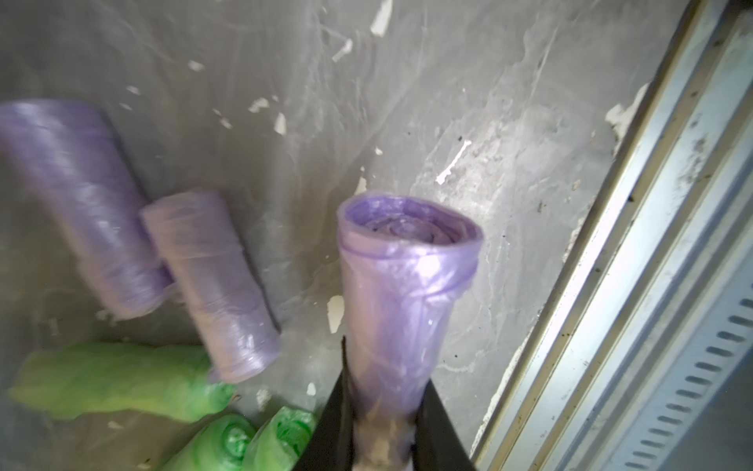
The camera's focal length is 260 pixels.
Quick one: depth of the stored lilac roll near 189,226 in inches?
4.9 inches.
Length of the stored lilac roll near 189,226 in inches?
Roughly 3.9 inches at its longest.
